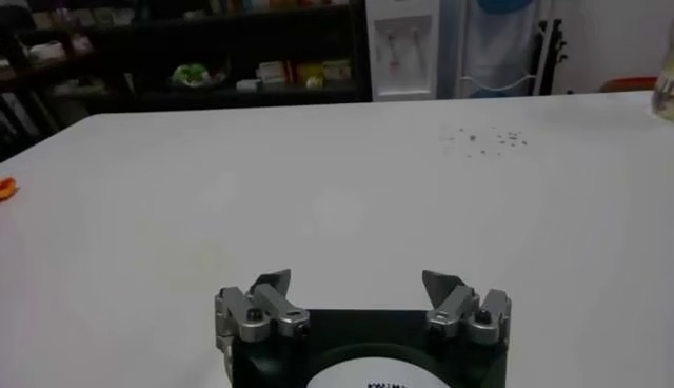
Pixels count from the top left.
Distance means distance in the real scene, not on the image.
| range pixel (x=280, y=213) to pixel (x=504, y=73) | 1.74 metres |
| range pixel (x=422, y=24) to pixel (x=285, y=218) | 1.30 metres |
| range pixel (x=650, y=53) to pixel (x=255, y=210) | 2.03 metres |
